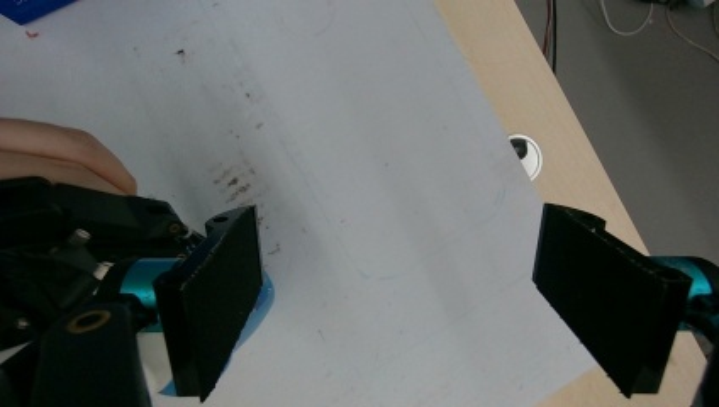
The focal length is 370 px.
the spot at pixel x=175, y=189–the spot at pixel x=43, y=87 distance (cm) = 15.6
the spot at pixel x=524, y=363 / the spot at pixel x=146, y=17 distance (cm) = 52.0
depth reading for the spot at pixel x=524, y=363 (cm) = 38.8
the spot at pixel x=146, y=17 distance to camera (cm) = 35.6
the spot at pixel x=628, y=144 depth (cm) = 112.4
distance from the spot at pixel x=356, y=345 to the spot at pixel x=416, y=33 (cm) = 32.5
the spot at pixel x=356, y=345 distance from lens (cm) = 37.4
